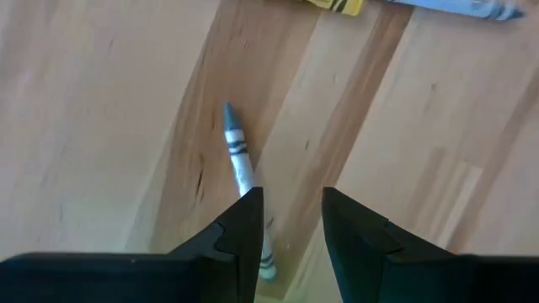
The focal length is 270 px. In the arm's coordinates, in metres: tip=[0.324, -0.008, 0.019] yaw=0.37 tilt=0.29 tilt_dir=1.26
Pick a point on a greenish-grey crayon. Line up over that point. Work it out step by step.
Greenish-grey crayon: at (238, 157)
Where the gripper would land: (280, 183)
Error right in the picture ≈ -0.022 m
Error up in the picture ≈ 0.014 m
Picture right, in the arm's axes = (cos(yaw), sin(yaw)) = (cos(0.37), sin(0.37)) = (0.932, 0.362)
Picture up, in the arm's axes = (-sin(yaw), cos(yaw)) = (-0.362, 0.932)
Move = error right × picture right + error up × picture up = -0.022 × (0.932, 0.362) + 0.014 × (-0.362, 0.932) = (-0.026, 0.005) m
Target = tip + move = (0.324, -0.008) + (-0.026, 0.005) = (0.298, -0.003) m
Length of the move = √((-0.026)² + 0.005²) = 0.026 m
Lined up to begin with (within 0.02 m)? 0.026 ≥ 0.02, so no
